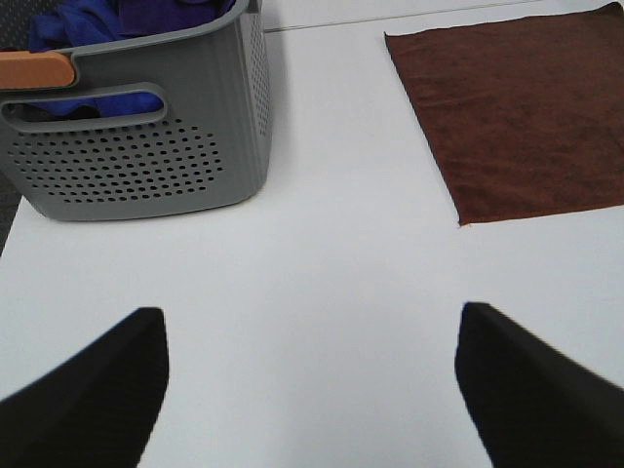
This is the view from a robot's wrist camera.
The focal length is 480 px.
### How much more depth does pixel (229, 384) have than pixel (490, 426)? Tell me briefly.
0.261 meters behind.

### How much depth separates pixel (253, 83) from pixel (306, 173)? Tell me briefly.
About 0.091 meters further away.

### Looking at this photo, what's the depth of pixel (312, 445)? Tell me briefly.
0.333 meters or so.

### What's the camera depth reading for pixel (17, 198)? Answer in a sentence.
Pixel (17, 198) sits about 0.506 meters away.

